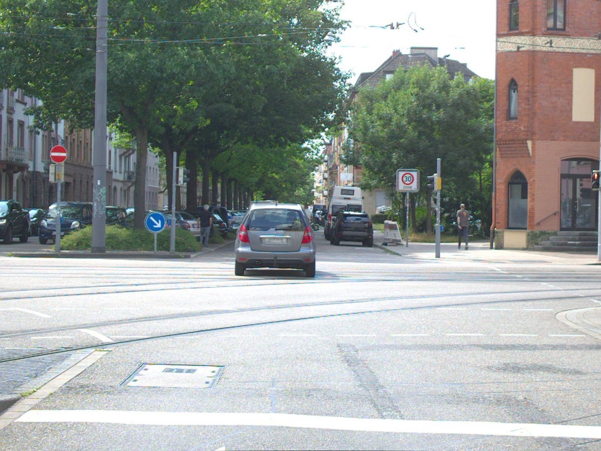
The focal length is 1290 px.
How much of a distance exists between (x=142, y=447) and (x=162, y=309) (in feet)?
33.1

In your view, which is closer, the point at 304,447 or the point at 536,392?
the point at 304,447

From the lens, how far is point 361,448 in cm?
816

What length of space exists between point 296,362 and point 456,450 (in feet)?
14.9

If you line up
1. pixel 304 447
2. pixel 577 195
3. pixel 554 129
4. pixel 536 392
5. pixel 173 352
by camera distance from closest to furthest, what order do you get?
pixel 304 447, pixel 536 392, pixel 173 352, pixel 554 129, pixel 577 195

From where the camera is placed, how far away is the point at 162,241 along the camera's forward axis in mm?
46066

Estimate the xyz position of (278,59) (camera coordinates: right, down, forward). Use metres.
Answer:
(-0.83, -6.39, 49.82)

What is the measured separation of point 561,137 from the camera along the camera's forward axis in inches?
1948

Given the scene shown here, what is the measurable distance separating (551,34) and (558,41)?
411 millimetres

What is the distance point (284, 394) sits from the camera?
1037 cm

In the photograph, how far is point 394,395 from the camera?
10517mm

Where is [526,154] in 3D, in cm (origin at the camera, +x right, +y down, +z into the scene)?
(876, -275, 4989)

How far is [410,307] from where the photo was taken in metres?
19.3

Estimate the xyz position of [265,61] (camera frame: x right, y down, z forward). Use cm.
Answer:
(-149, -691, 5463)

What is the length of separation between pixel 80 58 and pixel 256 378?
1434 inches

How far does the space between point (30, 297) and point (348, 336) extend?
6671 mm

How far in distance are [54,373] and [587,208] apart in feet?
134

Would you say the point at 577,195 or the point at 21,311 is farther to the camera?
the point at 577,195

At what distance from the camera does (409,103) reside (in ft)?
242

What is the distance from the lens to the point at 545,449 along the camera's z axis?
8314 millimetres

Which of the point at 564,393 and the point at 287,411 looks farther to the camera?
the point at 564,393

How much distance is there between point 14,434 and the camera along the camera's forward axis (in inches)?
328

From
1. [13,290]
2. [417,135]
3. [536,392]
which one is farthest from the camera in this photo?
[417,135]
